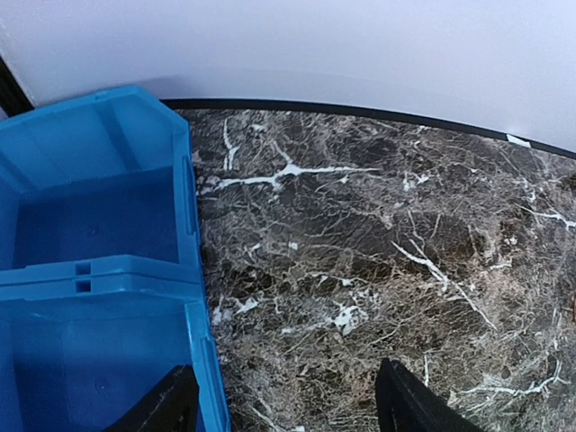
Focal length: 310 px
Operator: What's the sideways correction so the jaws line up with the blue plastic bin at x=96, y=175, in cm?
Robot: 20.2 left
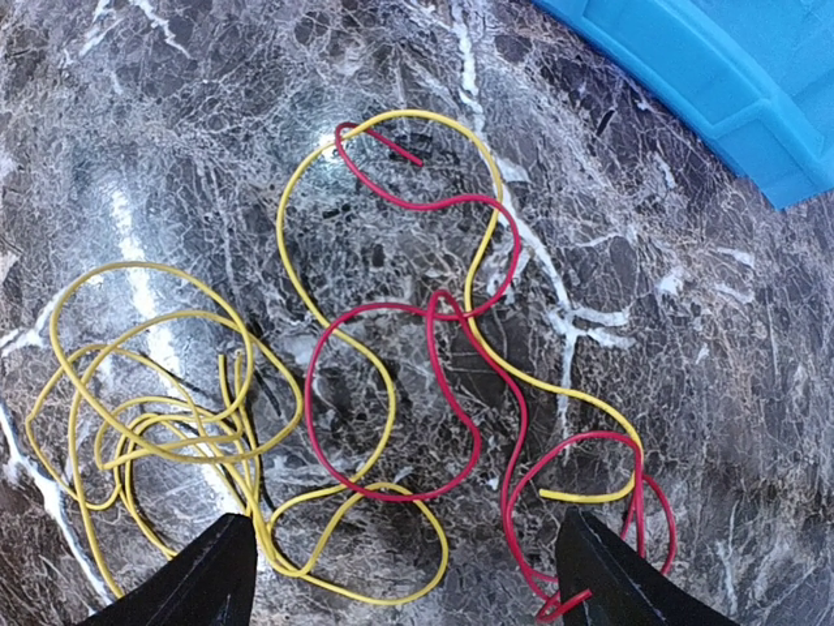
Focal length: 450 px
Operator: What's the sideways correction so the jaws line up with the blue plastic bin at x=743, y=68, in cm?
Robot: 11.1 right
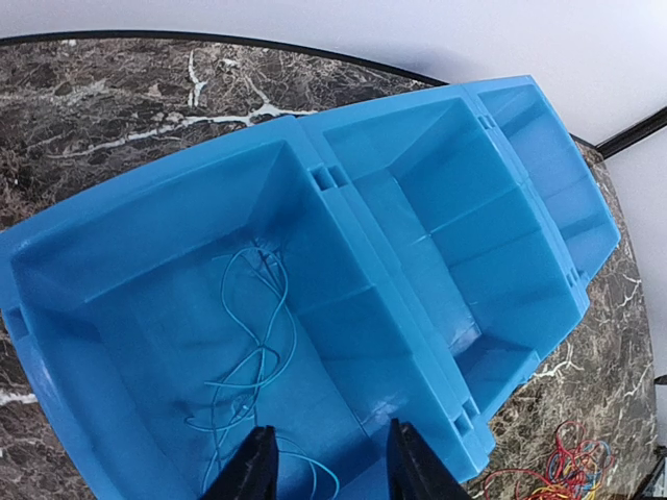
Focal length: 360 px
Operator: What's the sideways correction so the jaws line up with the blue plastic bin at x=436, y=221, in cm?
Robot: 9.6 right
